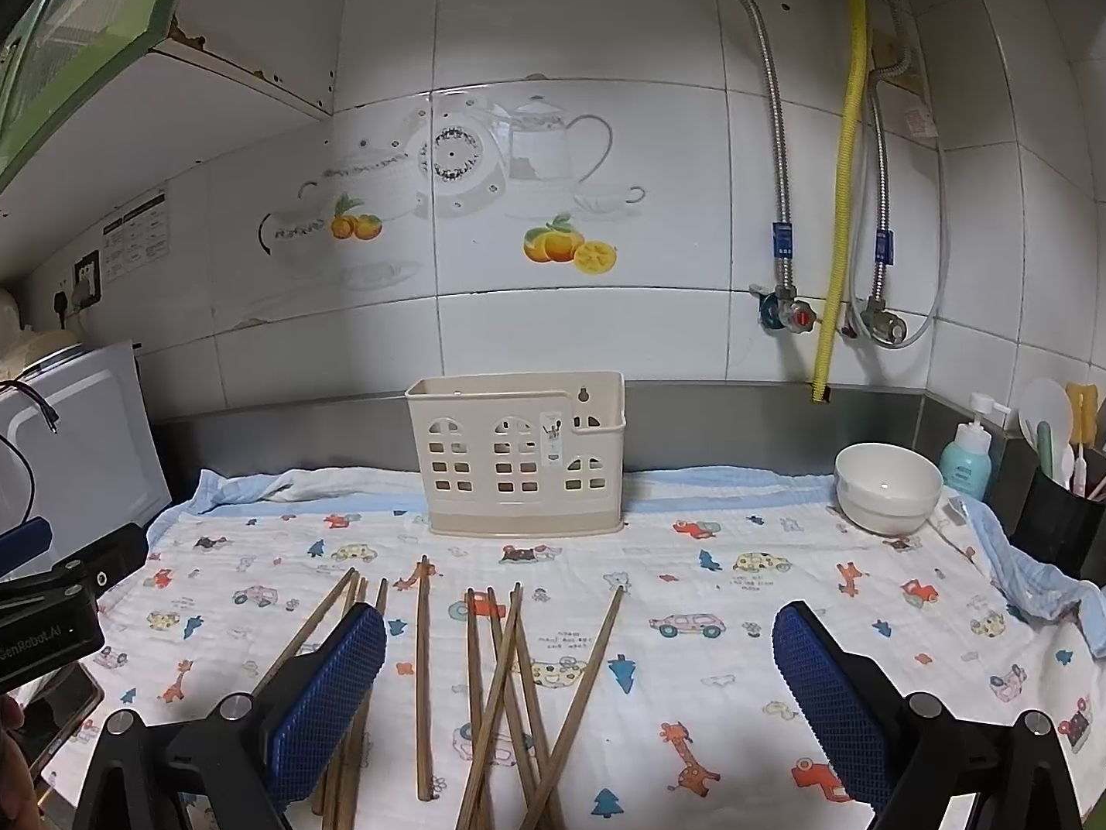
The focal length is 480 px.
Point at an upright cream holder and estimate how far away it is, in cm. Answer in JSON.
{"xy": [518, 454], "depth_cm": 42.1}
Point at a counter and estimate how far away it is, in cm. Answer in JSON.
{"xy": [731, 420], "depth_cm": 54.4}
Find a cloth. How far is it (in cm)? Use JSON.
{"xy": [731, 644], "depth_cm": 31.8}
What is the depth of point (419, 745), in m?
0.241
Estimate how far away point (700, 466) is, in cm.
56.7
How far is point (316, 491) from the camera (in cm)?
51.7
